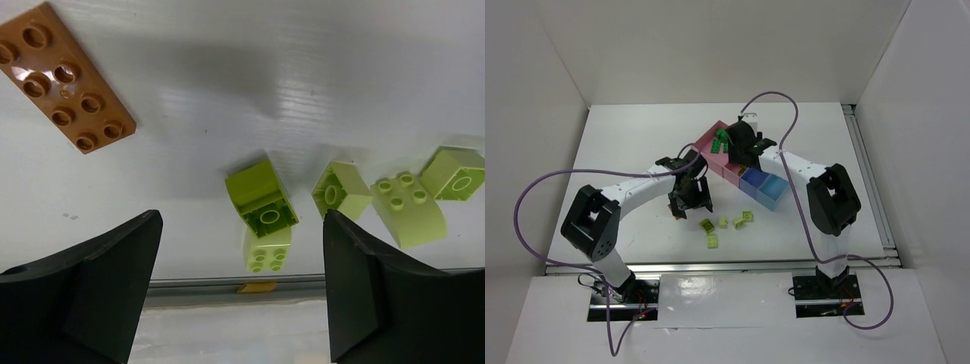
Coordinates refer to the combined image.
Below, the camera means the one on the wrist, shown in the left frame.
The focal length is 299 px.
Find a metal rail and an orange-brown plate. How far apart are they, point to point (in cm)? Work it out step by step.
Metal rail: pixel (228, 284), depth ≈ 29.9 cm
Orange-brown plate: pixel (64, 76), depth ≈ 12.9 cm
Gap across the image ≈ 16.1 cm
Depth gap = 29.9 − 12.9 = 17.0 cm
Straight-line distance = √(gap across the image² + depth gap²) = √(16.1² + 17.0²) = 23.4 cm
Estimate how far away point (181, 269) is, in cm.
26.0
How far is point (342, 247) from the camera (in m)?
0.107
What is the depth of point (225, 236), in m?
0.238
